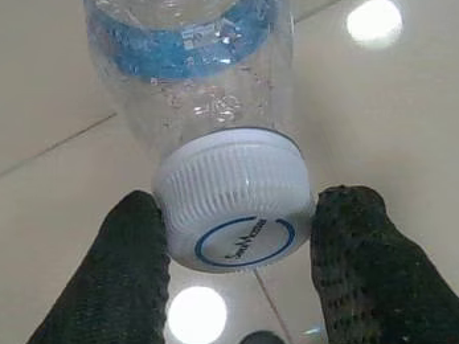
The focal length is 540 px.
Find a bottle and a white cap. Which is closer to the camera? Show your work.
Bottle: at (188, 12), depth ≈ 11.2 cm
White cap: at (233, 191), depth ≈ 8.9 cm
Compare the depths: 8.9 < 11.2
Answer: white cap
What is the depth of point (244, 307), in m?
0.605
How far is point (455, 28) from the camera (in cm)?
62.0
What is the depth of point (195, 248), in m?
0.098
